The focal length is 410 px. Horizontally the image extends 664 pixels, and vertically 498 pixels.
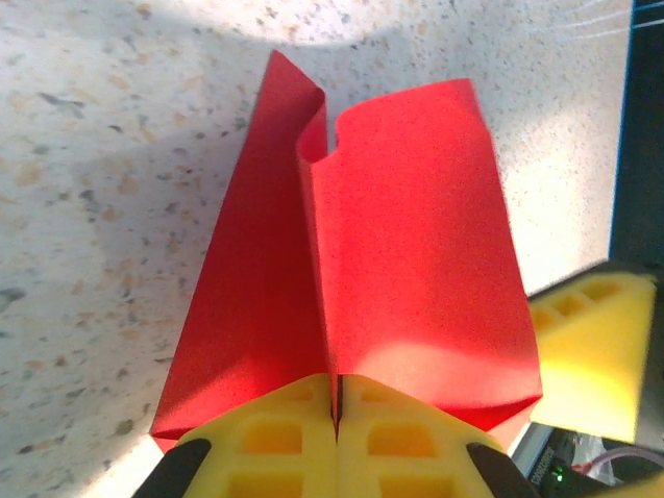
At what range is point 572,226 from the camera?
347 mm

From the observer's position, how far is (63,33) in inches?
2.76

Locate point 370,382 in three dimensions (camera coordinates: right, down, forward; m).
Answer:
(0.008, 0.028, 0.084)

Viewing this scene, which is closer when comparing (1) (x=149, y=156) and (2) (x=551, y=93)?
(1) (x=149, y=156)

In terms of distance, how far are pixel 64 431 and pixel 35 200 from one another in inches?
1.76

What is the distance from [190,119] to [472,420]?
0.114 metres

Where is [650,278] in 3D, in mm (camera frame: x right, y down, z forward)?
(102, 10, 129)

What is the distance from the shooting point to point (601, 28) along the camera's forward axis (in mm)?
337

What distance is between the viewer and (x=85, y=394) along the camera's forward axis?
8.0 cm

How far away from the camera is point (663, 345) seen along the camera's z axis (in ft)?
0.412

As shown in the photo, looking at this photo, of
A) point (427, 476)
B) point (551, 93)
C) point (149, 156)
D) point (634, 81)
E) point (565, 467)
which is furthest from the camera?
point (634, 81)

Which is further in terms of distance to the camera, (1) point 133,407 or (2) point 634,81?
(2) point 634,81

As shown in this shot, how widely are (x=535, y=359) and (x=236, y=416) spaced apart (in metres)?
0.095

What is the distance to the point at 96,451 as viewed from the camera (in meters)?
0.083

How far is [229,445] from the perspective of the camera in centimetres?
6.2

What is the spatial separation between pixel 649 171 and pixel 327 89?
55.5 cm

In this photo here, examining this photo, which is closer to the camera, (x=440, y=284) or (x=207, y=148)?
(x=207, y=148)

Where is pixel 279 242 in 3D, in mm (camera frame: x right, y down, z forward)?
(-13, -2, 104)

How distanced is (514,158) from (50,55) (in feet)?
0.731

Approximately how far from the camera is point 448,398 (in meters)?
0.123

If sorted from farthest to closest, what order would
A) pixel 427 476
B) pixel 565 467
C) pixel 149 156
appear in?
pixel 565 467, pixel 149 156, pixel 427 476

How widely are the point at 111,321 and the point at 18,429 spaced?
0.023 m

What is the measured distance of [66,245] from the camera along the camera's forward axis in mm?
75
